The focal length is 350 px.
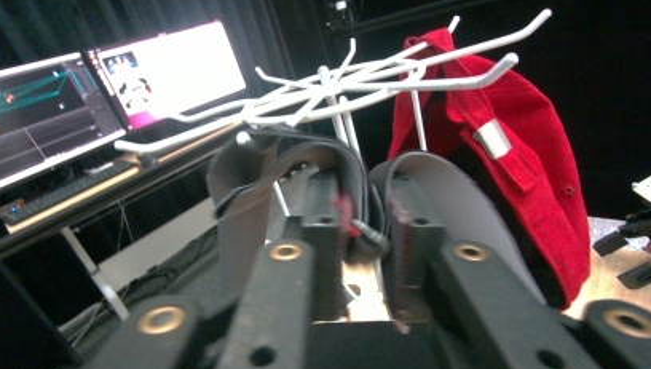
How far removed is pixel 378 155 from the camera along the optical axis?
68.65 inches

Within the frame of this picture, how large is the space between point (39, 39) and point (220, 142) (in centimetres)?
115.6

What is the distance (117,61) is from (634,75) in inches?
72.02

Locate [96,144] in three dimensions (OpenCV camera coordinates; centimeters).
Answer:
(-92.7, -16.2, 139.6)

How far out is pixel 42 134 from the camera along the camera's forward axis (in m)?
1.264

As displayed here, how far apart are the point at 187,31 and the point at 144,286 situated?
1.390 meters

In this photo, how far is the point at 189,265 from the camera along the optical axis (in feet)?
6.664

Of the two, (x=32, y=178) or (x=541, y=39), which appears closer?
(x=541, y=39)

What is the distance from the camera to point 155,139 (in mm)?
1621

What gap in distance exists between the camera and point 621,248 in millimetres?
536

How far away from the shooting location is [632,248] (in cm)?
53.1

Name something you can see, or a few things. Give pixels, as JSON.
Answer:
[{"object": "white hooks", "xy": [347, 83]}]

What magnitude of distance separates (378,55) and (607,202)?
1.007 meters

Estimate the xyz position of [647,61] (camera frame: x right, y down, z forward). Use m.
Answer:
(0.906, -0.347, 0.974)

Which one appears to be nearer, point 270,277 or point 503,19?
point 270,277

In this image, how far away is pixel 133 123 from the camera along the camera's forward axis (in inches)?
59.03

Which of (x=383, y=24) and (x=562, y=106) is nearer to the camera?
(x=562, y=106)

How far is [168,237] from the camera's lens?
1.687m
